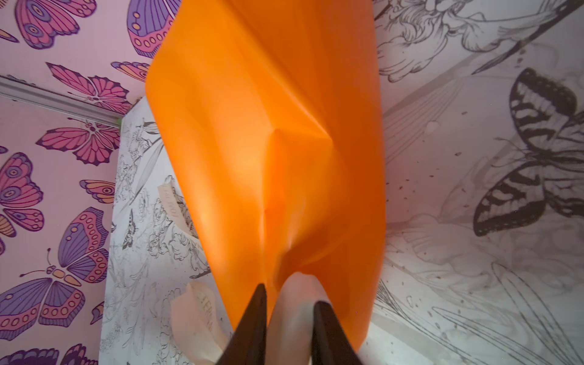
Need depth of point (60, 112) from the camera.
54.9 centimetres
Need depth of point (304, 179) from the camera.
9.5 centimetres
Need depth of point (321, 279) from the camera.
10.1 centimetres
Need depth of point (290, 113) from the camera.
9.3 centimetres
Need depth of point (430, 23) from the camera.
14.9 centimetres
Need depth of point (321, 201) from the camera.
9.6 centimetres
